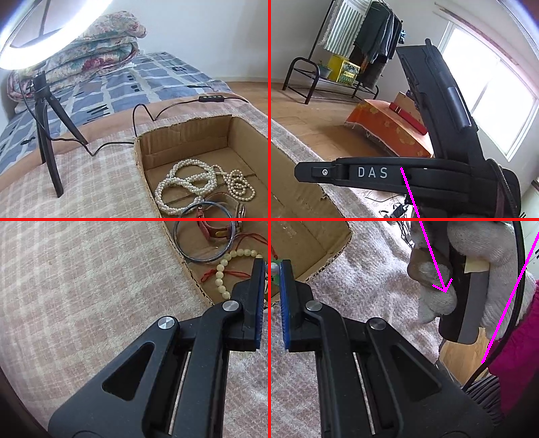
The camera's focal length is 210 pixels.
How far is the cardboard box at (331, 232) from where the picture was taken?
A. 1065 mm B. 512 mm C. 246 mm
C. 246 mm

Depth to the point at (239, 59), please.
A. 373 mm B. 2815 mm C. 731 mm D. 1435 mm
D. 1435 mm

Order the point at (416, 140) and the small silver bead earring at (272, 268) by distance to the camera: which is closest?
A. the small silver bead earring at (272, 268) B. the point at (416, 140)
A. the small silver bead earring at (272, 268)

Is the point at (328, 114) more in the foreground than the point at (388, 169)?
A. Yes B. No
B. No

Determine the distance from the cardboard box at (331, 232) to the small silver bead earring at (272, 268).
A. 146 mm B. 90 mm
A. 146 mm

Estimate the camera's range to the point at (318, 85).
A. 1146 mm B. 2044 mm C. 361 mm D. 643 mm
B. 2044 mm

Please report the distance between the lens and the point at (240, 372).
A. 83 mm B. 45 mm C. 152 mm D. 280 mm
C. 152 mm

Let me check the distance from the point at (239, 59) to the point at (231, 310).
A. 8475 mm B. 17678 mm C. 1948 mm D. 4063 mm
C. 1948 mm

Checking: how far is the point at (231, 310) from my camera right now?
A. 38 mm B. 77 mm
B. 77 mm

